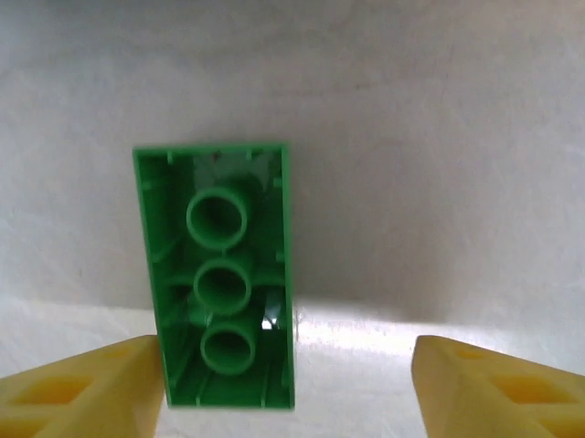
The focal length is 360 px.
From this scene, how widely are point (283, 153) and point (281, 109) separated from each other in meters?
0.024

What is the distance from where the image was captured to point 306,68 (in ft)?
0.288

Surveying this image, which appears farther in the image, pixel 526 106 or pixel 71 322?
pixel 71 322

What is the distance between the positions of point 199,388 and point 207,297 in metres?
0.026

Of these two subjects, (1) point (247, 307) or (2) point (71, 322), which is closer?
(1) point (247, 307)

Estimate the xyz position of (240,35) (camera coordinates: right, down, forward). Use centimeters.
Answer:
(-1.1, -4.5, 8.7)

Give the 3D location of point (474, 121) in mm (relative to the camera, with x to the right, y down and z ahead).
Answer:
(47, -25, 89)

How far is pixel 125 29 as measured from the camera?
0.288 ft

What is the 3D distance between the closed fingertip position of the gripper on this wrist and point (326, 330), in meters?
0.017

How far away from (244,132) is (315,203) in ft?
0.086

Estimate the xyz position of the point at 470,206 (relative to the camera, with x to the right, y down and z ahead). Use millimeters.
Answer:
(48, -4, 94)

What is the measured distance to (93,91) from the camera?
3.62 inches

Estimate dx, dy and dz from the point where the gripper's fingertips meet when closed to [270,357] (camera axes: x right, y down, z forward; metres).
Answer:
(-0.005, 0.001, 0.002)

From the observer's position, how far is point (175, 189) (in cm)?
8.6

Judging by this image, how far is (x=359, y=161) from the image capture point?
93mm

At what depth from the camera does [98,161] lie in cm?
9.7

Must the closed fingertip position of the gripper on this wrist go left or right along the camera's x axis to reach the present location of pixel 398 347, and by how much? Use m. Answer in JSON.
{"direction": "right", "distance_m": 0.032}

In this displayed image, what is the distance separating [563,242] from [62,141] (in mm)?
137

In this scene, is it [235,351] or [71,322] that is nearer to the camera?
[235,351]

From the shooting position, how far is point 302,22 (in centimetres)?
8.5

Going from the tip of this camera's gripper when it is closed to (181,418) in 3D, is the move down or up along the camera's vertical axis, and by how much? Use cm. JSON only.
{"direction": "down", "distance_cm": 3.0}

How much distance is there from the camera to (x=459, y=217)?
95mm

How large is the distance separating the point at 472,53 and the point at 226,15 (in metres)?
0.060

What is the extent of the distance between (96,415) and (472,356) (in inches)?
2.94

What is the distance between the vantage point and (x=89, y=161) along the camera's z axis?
97 millimetres
